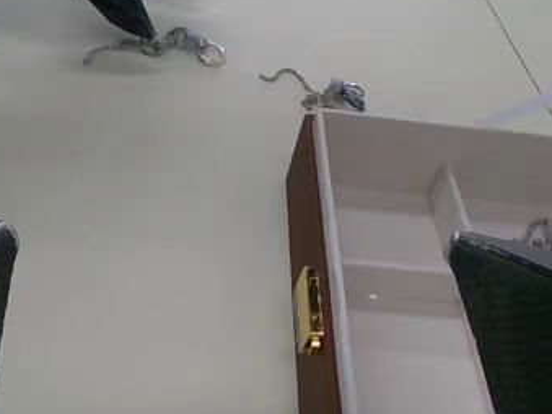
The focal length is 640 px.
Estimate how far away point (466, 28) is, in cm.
48.7
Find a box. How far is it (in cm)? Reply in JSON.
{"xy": [370, 273], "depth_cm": 30.1}
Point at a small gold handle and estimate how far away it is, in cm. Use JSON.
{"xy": [308, 287], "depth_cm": 26.6}
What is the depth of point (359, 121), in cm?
32.3
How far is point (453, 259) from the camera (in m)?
0.105
